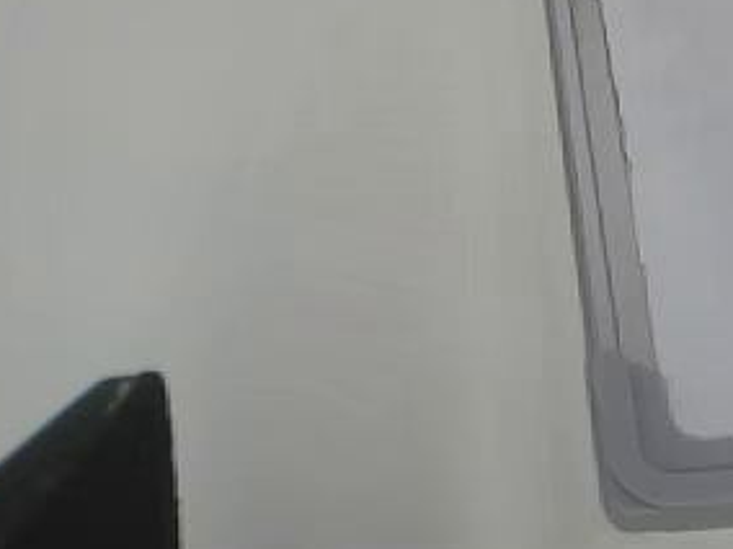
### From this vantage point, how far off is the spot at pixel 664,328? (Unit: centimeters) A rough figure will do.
37 centimeters

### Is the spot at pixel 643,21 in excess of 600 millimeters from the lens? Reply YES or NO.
NO

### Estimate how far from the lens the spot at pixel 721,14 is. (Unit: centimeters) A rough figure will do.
44 centimeters

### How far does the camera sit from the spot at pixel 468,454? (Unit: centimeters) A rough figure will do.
37 centimeters

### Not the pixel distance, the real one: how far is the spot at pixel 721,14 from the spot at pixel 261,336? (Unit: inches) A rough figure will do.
8 inches

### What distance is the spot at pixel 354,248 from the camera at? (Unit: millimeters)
410 millimeters

